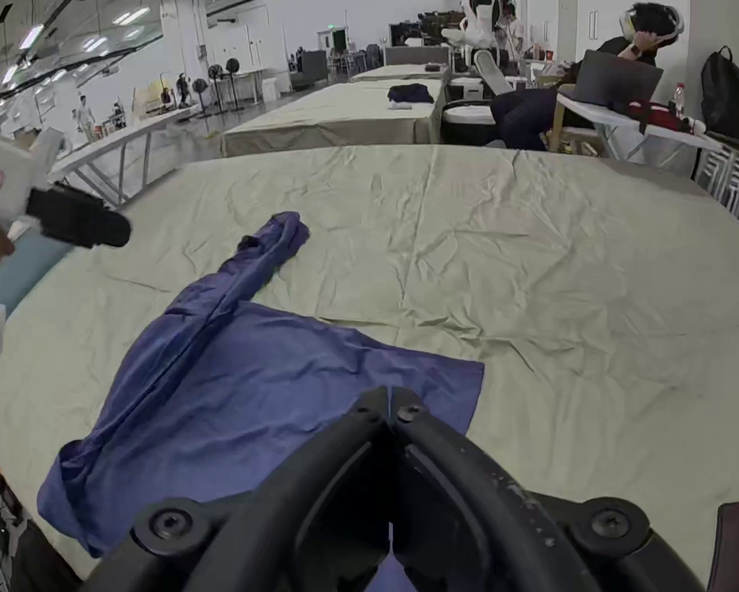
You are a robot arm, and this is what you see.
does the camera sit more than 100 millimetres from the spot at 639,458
yes
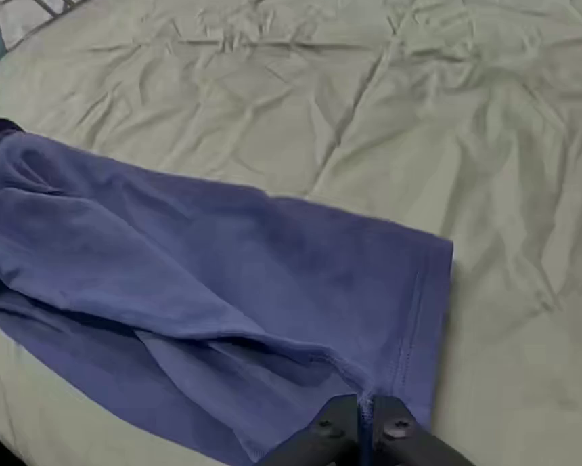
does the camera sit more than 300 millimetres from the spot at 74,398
no
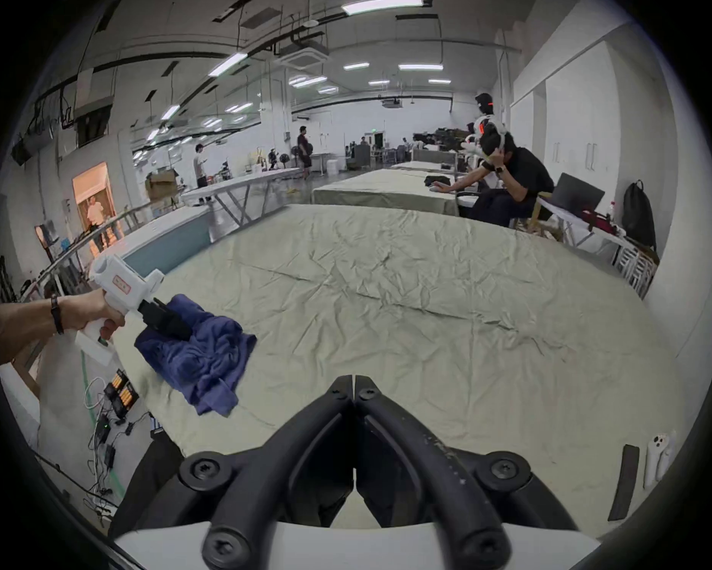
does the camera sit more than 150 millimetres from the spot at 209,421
yes
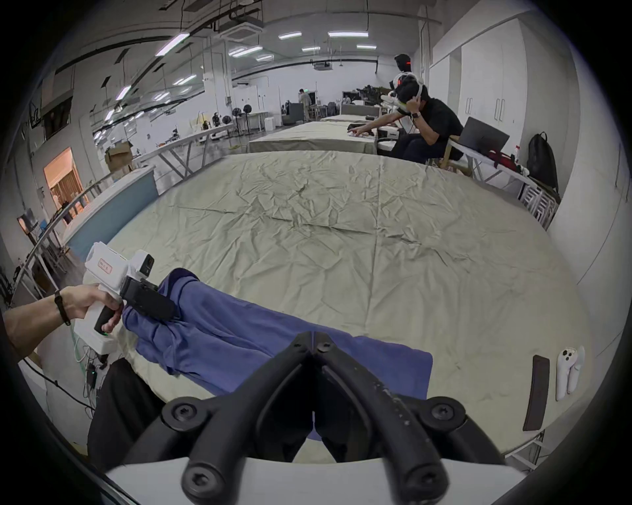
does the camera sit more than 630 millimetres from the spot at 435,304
no
